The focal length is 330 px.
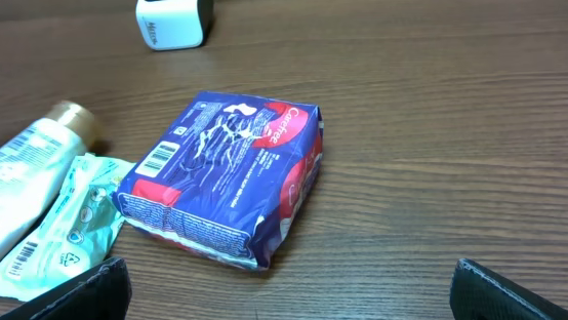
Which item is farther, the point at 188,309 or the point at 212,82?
the point at 212,82

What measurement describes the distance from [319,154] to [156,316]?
0.166 meters

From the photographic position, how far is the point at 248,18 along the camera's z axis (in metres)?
0.522

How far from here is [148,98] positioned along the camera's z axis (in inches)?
15.95

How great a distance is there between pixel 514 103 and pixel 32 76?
625mm

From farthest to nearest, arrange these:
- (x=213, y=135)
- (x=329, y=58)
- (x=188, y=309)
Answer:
1. (x=329, y=58)
2. (x=213, y=135)
3. (x=188, y=309)

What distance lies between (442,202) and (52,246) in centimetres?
28.8

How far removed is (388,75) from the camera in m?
0.370

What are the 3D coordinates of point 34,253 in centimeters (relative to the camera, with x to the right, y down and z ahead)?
(-18.1, 6.8, 24.2)

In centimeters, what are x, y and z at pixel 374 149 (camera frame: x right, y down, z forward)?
(8.2, -1.0, 29.9)

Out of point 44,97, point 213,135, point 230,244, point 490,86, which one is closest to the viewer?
point 230,244

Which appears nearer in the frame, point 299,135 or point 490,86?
point 299,135

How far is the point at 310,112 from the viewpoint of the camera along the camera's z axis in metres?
0.258

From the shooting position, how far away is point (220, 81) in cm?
41.0

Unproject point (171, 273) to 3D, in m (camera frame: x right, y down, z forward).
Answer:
(-0.082, 0.083, 0.245)

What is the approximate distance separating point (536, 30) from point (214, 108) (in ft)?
1.299

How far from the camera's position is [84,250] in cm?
23.8

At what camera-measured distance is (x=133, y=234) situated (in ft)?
0.897

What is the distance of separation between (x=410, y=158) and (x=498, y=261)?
0.334 feet

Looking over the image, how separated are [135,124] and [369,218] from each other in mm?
275

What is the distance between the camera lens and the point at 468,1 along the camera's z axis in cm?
46.2

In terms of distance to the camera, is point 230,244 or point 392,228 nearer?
point 230,244

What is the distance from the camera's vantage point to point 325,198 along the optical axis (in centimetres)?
27.1
